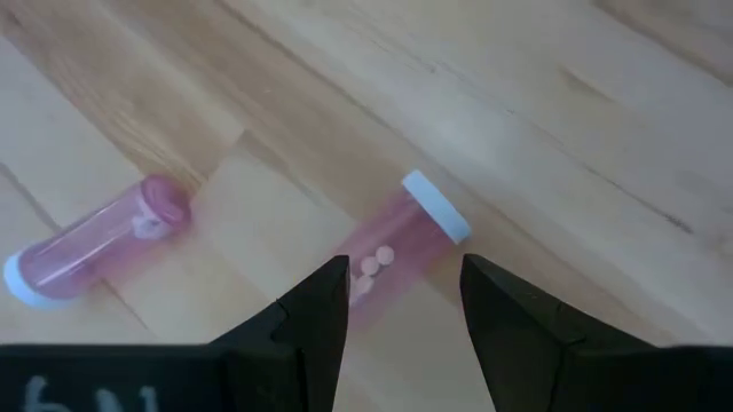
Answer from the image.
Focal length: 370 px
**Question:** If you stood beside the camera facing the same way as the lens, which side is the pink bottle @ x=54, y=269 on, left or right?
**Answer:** left

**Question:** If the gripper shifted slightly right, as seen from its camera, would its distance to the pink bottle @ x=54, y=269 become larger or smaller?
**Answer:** larger

